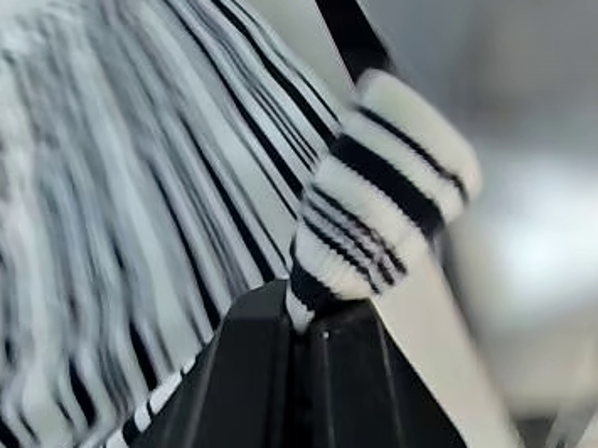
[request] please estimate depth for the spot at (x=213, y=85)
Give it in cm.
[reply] Somewhere near 22.3 centimeters.
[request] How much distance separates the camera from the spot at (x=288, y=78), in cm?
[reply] Estimated at 20.4 centimeters.
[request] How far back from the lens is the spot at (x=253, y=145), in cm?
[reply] Depth: 19.4 centimeters.
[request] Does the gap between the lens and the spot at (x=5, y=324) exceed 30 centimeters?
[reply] no
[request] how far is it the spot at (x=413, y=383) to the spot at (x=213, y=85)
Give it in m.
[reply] About 0.185 meters apart.
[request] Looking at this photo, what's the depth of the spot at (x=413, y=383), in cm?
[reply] It's roughly 6.3 centimeters from the lens.
